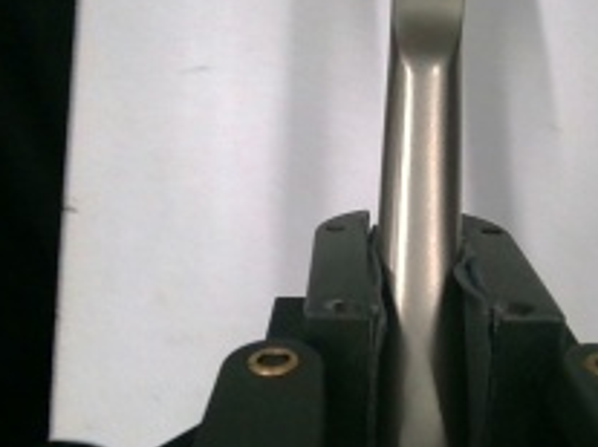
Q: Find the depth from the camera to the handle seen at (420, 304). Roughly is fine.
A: approx. 9 cm
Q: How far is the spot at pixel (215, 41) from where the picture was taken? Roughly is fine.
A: approx. 16 cm
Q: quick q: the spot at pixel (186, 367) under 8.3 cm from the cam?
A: no
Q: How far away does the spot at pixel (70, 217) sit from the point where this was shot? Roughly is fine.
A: approx. 15 cm
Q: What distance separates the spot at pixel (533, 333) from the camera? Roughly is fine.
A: approx. 7 cm
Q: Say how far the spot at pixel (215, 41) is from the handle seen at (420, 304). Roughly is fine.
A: approx. 10 cm
